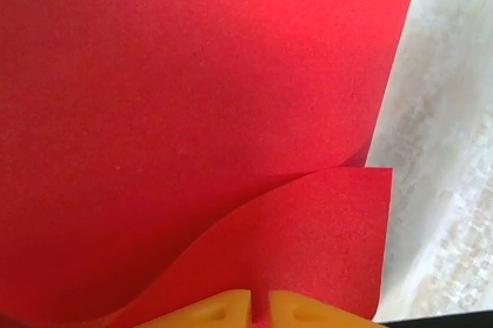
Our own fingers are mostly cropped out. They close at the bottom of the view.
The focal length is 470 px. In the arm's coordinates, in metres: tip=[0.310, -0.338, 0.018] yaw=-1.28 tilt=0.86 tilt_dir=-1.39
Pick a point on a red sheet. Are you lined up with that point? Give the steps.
Red sheet: pixel (137, 45)
Where the gripper would land if lowered straight down: (241, 299)
Error right in the image ≈ -0.015 m
Error up in the image ≈ 0.058 m
Image right, in the arm's axes = (cos(yaw), sin(yaw)) = (cos(-1.28), sin(-1.28)) = (0.287, -0.958)
Image up, in the arm's axes = (-sin(yaw), cos(yaw)) = (0.958, 0.287)
Move = error right · image right + error up · image up = -0.015 · (0.287, -0.958) + 0.058 · (0.958, 0.287) = (0.051, 0.031) m
Goal = tip + move = (0.310, -0.338) + (0.051, 0.031) = (0.361, -0.307) m
Distance to move = √(0.051² + 0.031²) = 0.060 m
Lined up (within 0.02 m)? 0.060 ≥ 0.02, so no
